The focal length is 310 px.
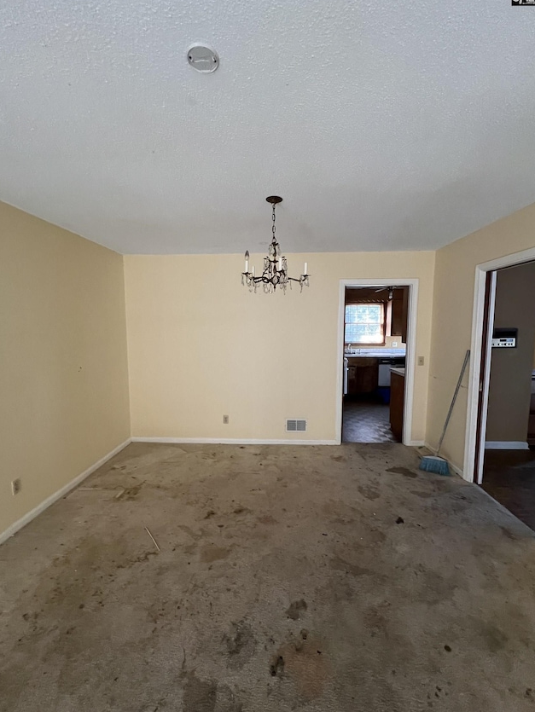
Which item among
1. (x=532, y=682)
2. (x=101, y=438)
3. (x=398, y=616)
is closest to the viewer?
(x=532, y=682)

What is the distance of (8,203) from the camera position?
2.29 metres

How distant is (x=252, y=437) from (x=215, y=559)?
2.04 metres

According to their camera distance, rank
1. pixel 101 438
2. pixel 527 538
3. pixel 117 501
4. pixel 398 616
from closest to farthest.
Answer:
pixel 398 616
pixel 527 538
pixel 117 501
pixel 101 438

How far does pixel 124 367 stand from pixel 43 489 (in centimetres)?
168

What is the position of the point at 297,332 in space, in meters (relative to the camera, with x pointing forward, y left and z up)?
(3.94, -0.38, 0.30)

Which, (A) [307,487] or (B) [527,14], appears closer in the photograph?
(B) [527,14]

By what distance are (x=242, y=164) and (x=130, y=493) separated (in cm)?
290

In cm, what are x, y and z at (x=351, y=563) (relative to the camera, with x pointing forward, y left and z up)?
(205, -55, -136)

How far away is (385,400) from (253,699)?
5885mm

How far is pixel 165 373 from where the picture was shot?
13.5 feet

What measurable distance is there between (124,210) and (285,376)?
2507mm

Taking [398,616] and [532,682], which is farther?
[398,616]

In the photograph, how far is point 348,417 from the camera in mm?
5417

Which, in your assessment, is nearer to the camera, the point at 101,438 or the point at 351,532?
the point at 351,532

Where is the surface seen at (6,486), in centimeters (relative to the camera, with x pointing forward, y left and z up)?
(232, 193, -97)

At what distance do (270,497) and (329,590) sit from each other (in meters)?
1.06

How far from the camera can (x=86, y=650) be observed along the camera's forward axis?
4.96 feet

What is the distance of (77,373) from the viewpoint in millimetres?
3088

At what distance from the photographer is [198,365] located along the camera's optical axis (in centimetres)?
406

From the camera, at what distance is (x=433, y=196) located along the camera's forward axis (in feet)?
7.20

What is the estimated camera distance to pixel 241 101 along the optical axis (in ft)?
4.18

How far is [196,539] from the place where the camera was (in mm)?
2295
